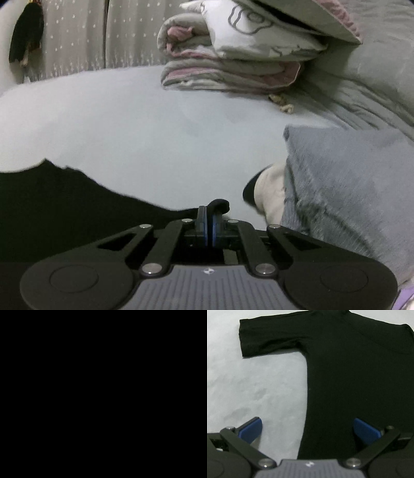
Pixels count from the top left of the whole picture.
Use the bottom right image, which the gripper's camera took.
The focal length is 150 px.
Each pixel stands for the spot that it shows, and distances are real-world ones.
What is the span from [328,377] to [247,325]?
0.662ft

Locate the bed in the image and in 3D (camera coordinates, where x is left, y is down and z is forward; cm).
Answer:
(207,376), at (15.3, -2.3, 18.1)

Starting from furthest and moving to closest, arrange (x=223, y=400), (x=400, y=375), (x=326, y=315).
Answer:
(x=326, y=315) → (x=400, y=375) → (x=223, y=400)

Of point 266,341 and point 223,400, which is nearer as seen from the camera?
point 223,400

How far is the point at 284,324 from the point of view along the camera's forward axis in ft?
0.876

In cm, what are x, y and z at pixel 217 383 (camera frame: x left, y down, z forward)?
(12.8, -1.3, 17.6)

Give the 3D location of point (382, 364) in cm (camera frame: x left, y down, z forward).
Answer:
(-12.1, -4.9, 22.5)

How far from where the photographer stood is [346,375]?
0.200 m

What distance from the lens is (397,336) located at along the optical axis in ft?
0.949

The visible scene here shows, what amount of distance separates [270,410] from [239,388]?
0.177ft

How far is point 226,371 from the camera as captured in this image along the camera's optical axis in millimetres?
189

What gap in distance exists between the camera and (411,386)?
0.201m

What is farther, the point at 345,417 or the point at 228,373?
the point at 228,373

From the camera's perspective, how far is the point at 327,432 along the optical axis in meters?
0.151

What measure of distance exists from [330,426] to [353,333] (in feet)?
0.665

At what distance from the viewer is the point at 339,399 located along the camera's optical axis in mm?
177

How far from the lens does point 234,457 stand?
0.061 metres

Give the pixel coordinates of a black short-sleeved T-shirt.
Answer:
[376,374]

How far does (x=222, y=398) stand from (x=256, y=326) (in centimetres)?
17.0
